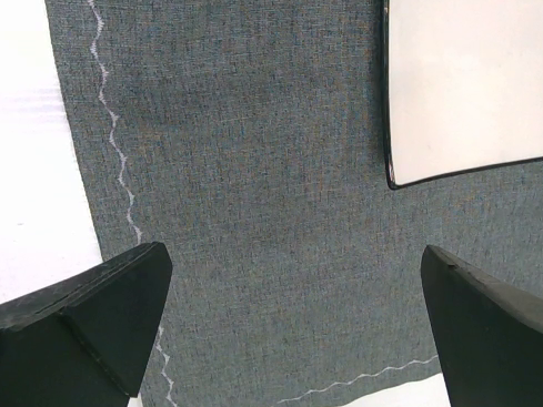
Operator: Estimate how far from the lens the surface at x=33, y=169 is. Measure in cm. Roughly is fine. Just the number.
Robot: 22
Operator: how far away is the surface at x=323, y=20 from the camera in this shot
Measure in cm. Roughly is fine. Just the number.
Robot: 22
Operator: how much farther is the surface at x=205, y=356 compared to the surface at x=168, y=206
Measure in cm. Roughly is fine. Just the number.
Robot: 5
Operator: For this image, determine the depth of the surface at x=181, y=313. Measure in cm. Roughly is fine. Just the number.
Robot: 27
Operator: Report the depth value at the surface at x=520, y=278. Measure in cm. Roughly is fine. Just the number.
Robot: 33
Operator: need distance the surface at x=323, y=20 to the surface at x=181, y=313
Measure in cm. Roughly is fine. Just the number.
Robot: 19
